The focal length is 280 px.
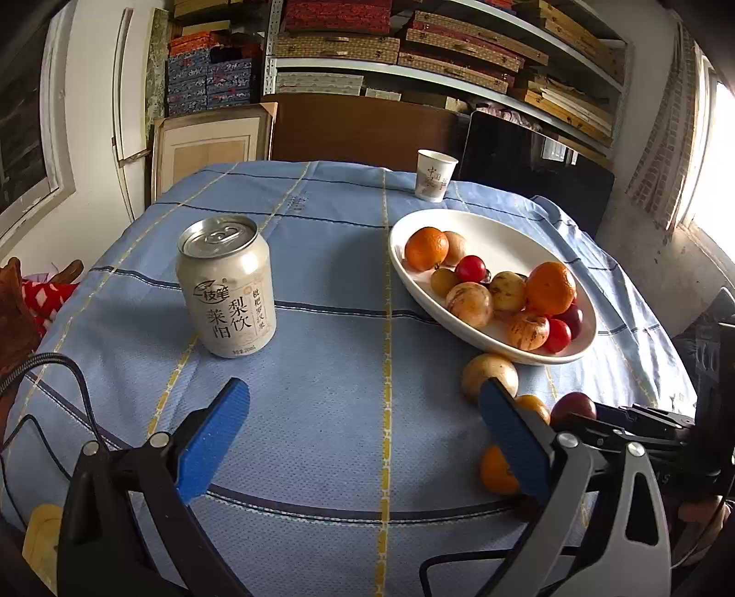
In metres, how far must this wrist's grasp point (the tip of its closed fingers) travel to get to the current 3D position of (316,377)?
0.076

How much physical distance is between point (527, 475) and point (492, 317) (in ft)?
0.578

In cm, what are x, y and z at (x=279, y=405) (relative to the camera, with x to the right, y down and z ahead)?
(-5.6, 6.9, 17.6)

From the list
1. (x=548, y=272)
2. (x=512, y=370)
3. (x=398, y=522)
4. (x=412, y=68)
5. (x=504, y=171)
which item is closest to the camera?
(x=398, y=522)

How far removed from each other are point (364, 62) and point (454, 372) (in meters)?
1.287

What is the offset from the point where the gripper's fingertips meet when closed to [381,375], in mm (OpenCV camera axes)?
(14, 19, 74)

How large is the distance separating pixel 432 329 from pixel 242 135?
1.237m

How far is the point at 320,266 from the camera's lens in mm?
291

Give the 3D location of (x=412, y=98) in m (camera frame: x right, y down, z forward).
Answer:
(0.232, -0.978, 1.079)

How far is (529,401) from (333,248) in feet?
0.831

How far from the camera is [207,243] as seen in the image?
0.151 metres

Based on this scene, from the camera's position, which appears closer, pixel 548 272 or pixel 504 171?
pixel 548 272

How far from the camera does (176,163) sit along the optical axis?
1.019 metres

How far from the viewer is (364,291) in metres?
0.271

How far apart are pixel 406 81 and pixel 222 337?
140.2 centimetres

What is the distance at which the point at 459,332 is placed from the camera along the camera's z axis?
20.7 cm

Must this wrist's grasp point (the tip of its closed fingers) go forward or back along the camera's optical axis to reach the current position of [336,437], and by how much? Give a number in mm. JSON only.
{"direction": "forward", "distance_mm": 34}

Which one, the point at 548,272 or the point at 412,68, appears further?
the point at 412,68

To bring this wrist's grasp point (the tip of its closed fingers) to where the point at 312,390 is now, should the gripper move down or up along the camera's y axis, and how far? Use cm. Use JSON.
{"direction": "down", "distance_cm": 2.6}

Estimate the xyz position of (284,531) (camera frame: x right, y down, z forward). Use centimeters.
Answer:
(-4.4, 12.7, 11.4)

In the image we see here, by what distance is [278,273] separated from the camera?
0.897 feet

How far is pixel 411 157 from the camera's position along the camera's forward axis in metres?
1.164

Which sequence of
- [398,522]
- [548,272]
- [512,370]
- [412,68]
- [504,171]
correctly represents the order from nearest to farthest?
1. [398,522]
2. [512,370]
3. [548,272]
4. [412,68]
5. [504,171]

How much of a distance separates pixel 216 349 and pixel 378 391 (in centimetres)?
12.2

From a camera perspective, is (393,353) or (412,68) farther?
(412,68)

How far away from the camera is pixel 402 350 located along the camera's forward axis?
0.222 meters

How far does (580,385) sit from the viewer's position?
212mm
